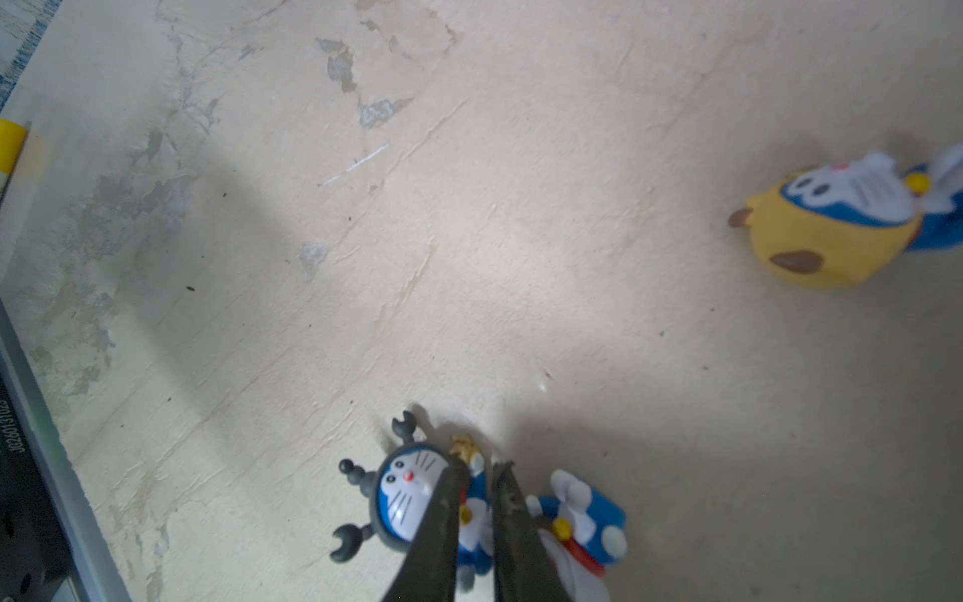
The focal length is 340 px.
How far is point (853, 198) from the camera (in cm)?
7.5
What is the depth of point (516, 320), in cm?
12.3
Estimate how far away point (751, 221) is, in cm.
9.5
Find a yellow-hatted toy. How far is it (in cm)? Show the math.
Location: (844, 216)
Edge pixels: (840, 163), (869, 276)
Size in the image = sqrt((869 - 840)^2 + (276 - 163)^2) = 117 px
True size: about 2.5 cm
Depth = focal length * true size / size in the image = 340 * 2.5 / 117 = 7.3 cm
